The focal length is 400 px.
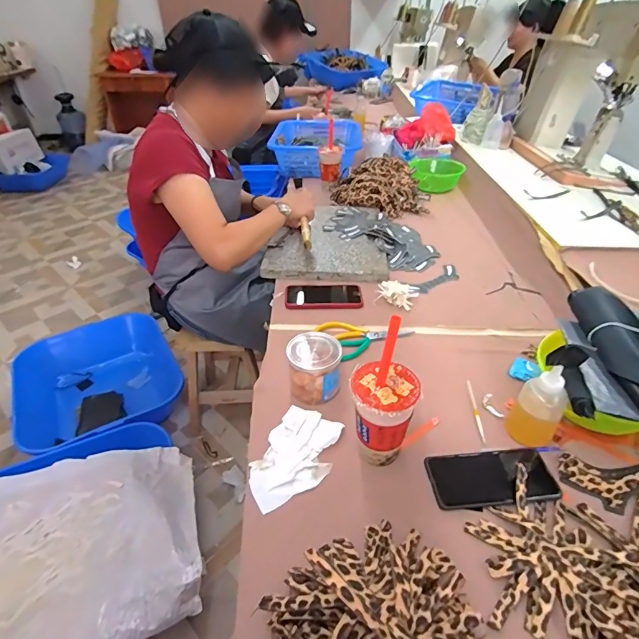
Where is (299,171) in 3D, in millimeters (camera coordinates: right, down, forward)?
(-74, -555, 1509)

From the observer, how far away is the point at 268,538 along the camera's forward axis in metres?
0.50

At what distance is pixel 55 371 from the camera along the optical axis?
158.4cm

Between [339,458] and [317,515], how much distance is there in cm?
8.3

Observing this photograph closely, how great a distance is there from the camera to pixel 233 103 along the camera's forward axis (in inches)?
35.05

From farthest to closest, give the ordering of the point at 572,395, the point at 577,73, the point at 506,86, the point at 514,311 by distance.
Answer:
the point at 506,86, the point at 577,73, the point at 514,311, the point at 572,395

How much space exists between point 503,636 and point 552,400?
0.917 ft

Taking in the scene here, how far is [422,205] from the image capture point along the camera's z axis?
127.0 centimetres

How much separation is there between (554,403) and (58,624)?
38.88 inches

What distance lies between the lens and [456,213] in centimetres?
125.2

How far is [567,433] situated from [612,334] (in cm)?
16.0

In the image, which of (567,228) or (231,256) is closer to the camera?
(231,256)

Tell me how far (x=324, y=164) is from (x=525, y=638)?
128.8 centimetres

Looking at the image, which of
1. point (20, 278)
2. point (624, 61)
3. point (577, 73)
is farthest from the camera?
point (20, 278)

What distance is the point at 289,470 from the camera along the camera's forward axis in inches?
21.49

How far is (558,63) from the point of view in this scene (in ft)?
4.46

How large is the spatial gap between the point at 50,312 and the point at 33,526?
4.431 ft

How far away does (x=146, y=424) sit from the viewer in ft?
3.93

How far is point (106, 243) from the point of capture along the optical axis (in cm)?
257.6

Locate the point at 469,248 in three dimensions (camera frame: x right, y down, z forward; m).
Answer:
(0.401, -0.190, 1.071)

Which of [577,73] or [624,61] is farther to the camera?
[577,73]

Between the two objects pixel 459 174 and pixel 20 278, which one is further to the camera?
pixel 20 278

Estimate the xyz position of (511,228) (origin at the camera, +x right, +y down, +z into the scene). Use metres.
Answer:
(0.509, -0.240, 1.065)
